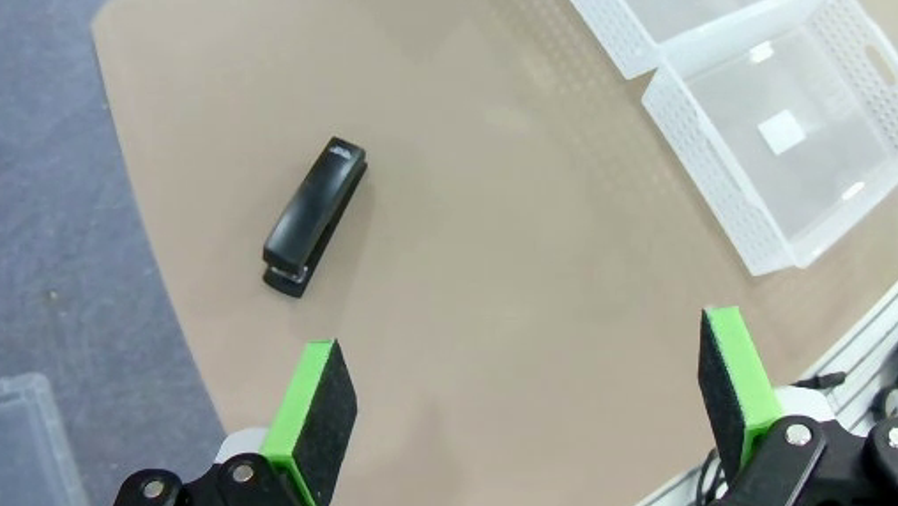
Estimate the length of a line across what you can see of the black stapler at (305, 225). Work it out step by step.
Actual span ≈ 12.0 cm
Endpoints: (274, 287), (348, 141)
Span in the image = √((348 - 274)² + (287 - 141)²) = 164 px
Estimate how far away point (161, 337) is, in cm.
126.3
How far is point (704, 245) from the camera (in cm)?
53.1
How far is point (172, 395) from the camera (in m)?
1.214
